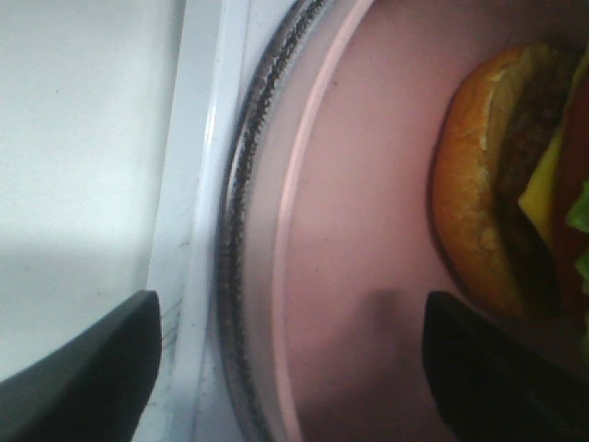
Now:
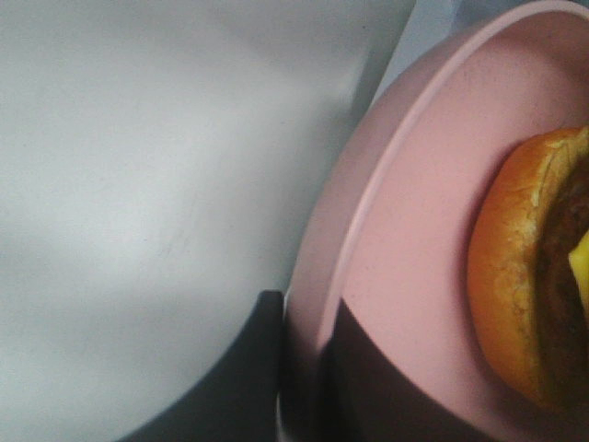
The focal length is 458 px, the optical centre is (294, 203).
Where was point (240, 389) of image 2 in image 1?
on the gripper
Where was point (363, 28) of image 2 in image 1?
out of view
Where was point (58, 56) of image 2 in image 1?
out of view
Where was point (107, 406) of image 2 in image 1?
out of view
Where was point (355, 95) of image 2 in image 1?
[170, 16]
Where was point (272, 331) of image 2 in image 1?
on the gripper
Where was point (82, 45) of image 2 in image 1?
out of view
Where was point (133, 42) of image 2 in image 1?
out of view
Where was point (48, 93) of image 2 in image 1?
out of view
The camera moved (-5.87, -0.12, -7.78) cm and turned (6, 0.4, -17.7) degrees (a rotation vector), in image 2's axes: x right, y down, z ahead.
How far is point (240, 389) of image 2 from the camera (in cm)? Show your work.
Same point in image 1: it moves with the camera, so can't triangulate
Depth by eye: about 7.3 cm
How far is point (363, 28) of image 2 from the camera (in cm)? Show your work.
Same point in image 1: out of view, so can't triangulate
Depth by eye: about 24.4 cm
